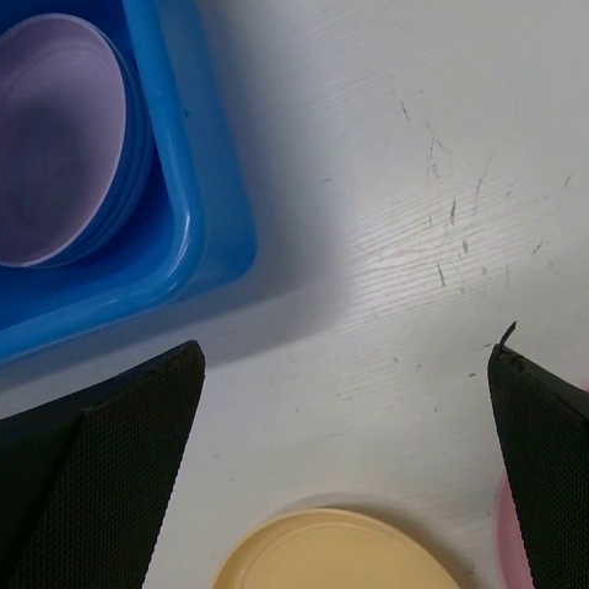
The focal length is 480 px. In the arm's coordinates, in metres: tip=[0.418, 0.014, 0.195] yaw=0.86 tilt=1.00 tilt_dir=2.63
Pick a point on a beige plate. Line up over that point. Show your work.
Beige plate: pixel (313, 549)
Spot straight below the gripper: (435, 348)
Error right in the picture ~ -0.084 m
Error up in the picture ~ -0.141 m
Picture right, in the arm's axes = (cos(yaw), sin(yaw)) = (cos(0.86), sin(0.86)) = (0.652, 0.758)
Picture up, in the arm's axes = (-sin(yaw), cos(yaw)) = (-0.758, 0.652)
Move = error right * picture right + error up * picture up = -0.084 * (0.652, 0.758) + (-0.141) * (-0.758, 0.652) = (0.052, -0.156) m
New position = tip + move = (0.418, 0.014) + (0.052, -0.156) = (0.470, -0.142) m
Distance to move = sqrt(0.052**2 + (-0.156)**2) = 0.164 m
Lined up before moving (within 0.02 m)? 0.164 >= 0.02, so no
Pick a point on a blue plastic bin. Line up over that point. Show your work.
Blue plastic bin: pixel (185, 244)
Spot straight below the gripper: (435, 348)
Error right in the picture ~ -0.105 m
Error up in the picture ~ 0.051 m
Picture right, in the arm's axes = (cos(yaw), sin(yaw)) = (cos(0.86), sin(0.86)) = (0.652, 0.758)
Picture up, in the arm's axes = (-sin(yaw), cos(yaw)) = (-0.758, 0.652)
Move = error right * picture right + error up * picture up = -0.105 * (0.652, 0.758) + 0.051 * (-0.758, 0.652) = (-0.107, -0.046) m
New position = tip + move = (0.418, 0.014) + (-0.107, -0.046) = (0.311, -0.032) m
Distance to move = sqrt((-0.107)**2 + (-0.046)**2) = 0.116 m
Lined up before moving (within 0.02 m)? 0.116 >= 0.02, so no
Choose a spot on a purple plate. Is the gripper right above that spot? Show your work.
Purple plate: pixel (47, 82)
Spot straight below the gripper: (435, 348)
Error right in the picture ~ -0.329 m
Error up in the picture ~ 0.223 m
Picture right, in the arm's axes = (cos(yaw), sin(yaw)) = (cos(0.86), sin(0.86)) = (0.652, 0.758)
Picture up, in the arm's axes = (-sin(yaw), cos(yaw)) = (-0.758, 0.652)
Move = error right * picture right + error up * picture up = -0.329 * (0.652, 0.758) + 0.223 * (-0.758, 0.652) = (-0.384, -0.104) m
New position = tip + move = (0.418, 0.014) + (-0.384, -0.104) = (0.034, -0.090) m
Distance to move = sqrt((-0.384)**2 + (-0.104)**2) = 0.398 m
Lined up (within 0.02 m)? 0.398 >= 0.02, so no
